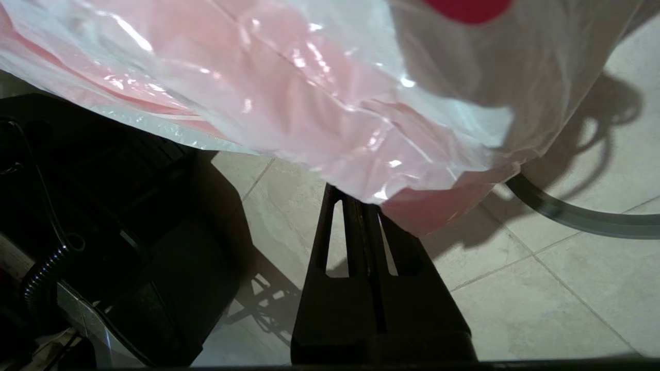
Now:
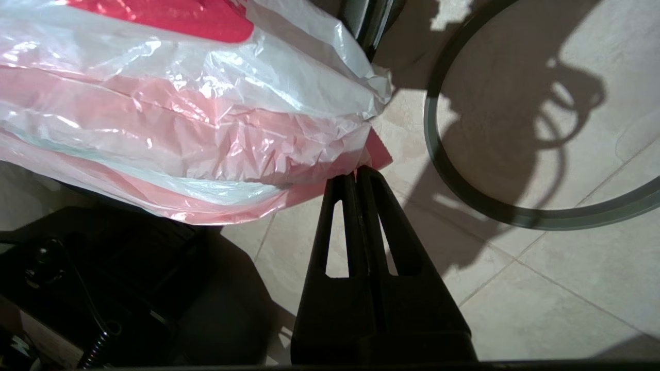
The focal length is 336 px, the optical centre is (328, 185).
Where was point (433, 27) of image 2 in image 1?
out of view
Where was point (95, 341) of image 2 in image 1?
[50, 253]
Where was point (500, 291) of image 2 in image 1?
[504, 283]
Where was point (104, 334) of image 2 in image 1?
[63, 247]
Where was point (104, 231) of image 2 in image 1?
[76, 129]
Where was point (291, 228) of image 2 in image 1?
[293, 172]
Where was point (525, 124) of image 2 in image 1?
[604, 108]
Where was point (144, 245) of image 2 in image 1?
[123, 155]
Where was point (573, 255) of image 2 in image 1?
[596, 263]
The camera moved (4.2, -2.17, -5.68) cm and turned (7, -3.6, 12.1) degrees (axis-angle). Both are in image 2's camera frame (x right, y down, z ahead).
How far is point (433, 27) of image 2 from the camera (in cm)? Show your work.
Same point in image 1: out of view, so can't triangulate
Depth by eye ≈ 33.0 cm
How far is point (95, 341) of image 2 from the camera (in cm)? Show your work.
Same point in image 1: (50, 253)
Lens distortion: small
Corrected for the turn = (50, 253) rotated by (-7, 3.6, -12.1) degrees = (97, 348)
Shift in y = 348 - 341 = 7 px, too small to triangulate
Depth by eye ≈ 34.7 cm
